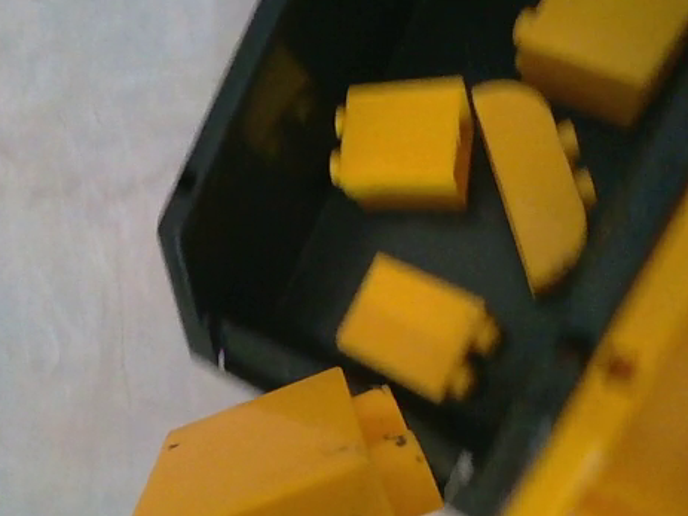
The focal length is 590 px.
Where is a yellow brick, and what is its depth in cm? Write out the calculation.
Position in the image: (404, 133)
Edges: (342, 141), (472, 143)
Size in pixels = sqrt((472 - 342)**2 + (143 - 141)**2) = 130 px
Real size ~ 4.2 cm
Distance from the camera = focal length * real size / size in pixels = 590 * 4.2 / 130 = 19.1 cm
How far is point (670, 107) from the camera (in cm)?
12.1
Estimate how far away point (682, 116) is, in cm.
11.9
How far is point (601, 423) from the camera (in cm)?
12.0
